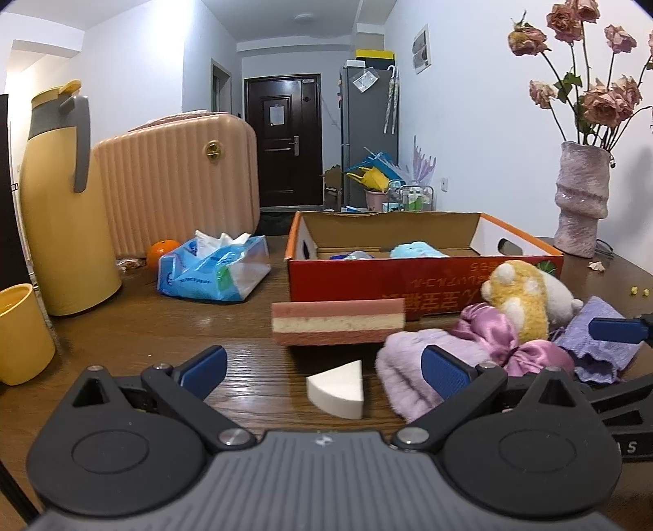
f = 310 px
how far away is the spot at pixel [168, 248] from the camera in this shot ~40.6cm
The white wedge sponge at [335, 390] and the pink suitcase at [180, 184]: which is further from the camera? The pink suitcase
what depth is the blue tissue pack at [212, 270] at ~34.8cm
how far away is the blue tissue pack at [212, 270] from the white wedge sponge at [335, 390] ~22.5cm
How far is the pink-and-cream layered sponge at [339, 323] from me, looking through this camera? ~22.0cm
